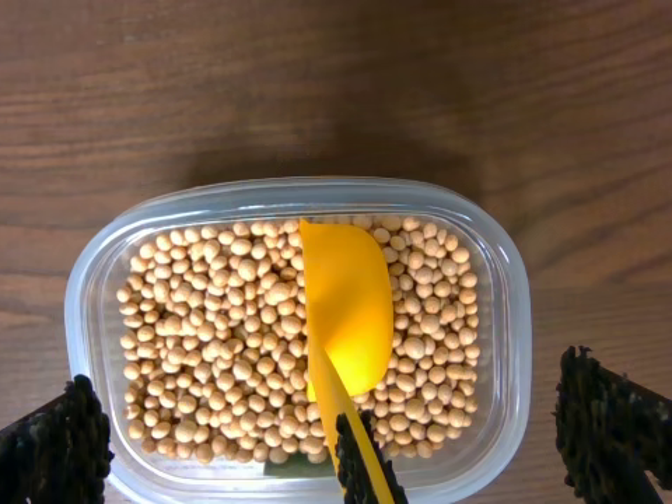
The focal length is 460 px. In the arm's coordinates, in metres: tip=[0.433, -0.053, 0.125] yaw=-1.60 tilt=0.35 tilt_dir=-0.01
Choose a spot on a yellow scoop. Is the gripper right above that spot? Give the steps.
Yellow scoop: pixel (346, 273)
Where the gripper would land: (317, 350)
Error right in the picture ≈ 0.009 m
Error up in the picture ≈ 0.022 m
Picture right, in the arm's axes = (cos(yaw), sin(yaw)) = (cos(-1.60), sin(-1.60)) = (-0.029, -1.000)
Picture up, in the arm's axes = (-sin(yaw), cos(yaw)) = (1.000, -0.029)
Move = error right * picture right + error up * picture up = 0.009 * (-0.029, -1.000) + 0.022 * (1.000, -0.029) = (0.022, -0.010) m
Goal = tip + move = (0.433, -0.053) + (0.022, -0.010) = (0.455, -0.063) m
Length of the move = sqrt(0.022^2 + (-0.010)^2) = 0.024 m
Lined up (within 0.02 m)? 0.024 >= 0.02, so no
